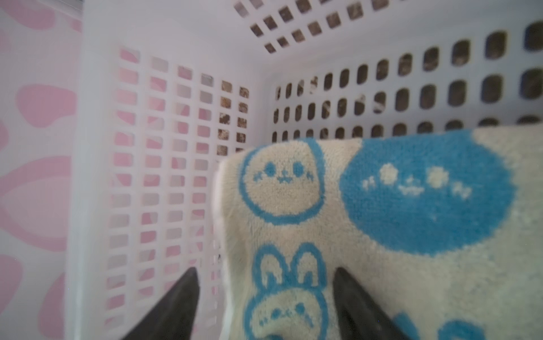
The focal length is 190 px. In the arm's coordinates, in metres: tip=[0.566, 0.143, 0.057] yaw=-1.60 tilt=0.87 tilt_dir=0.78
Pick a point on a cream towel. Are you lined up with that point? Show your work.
Cream towel: at (396, 250)
Spot straight below the gripper: (280, 269)
Error right in the picture ≈ 0.053 m
Error up in the picture ≈ 0.019 m
Picture right, in the arm's axes = (cos(yaw), sin(yaw)) = (cos(-1.60), sin(-1.60)) = (-0.029, -1.000)
Picture up, in the arm's axes = (-sin(yaw), cos(yaw)) = (1.000, -0.029)
Move = error right * picture right + error up * picture up = 0.053 * (-0.029, -1.000) + 0.019 * (1.000, -0.029) = (0.017, -0.054) m
Goal = tip + move = (0.566, 0.143) + (0.017, -0.054) = (0.583, 0.089) m
Length of the move = sqrt(0.017^2 + (-0.054)^2) = 0.057 m
Lined up (within 0.02 m)? 0.057 >= 0.02, so no
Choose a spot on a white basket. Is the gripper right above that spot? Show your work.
White basket: at (176, 117)
Spot straight below the gripper: (280, 269)
Error right in the picture ≈ -0.053 m
Error up in the picture ≈ 0.083 m
Picture right, in the arm's axes = (cos(yaw), sin(yaw)) = (cos(-1.60), sin(-1.60)) = (-0.029, -1.000)
Picture up, in the arm's axes = (-sin(yaw), cos(yaw)) = (1.000, -0.029)
Move = error right * picture right + error up * picture up = -0.053 * (-0.029, -1.000) + 0.083 * (1.000, -0.029) = (0.085, 0.051) m
Goal = tip + move = (0.566, 0.143) + (0.085, 0.051) = (0.651, 0.194) m
Length of the move = sqrt(0.085^2 + 0.051^2) = 0.099 m
Lined up (within 0.02 m)? 0.099 >= 0.02, so no
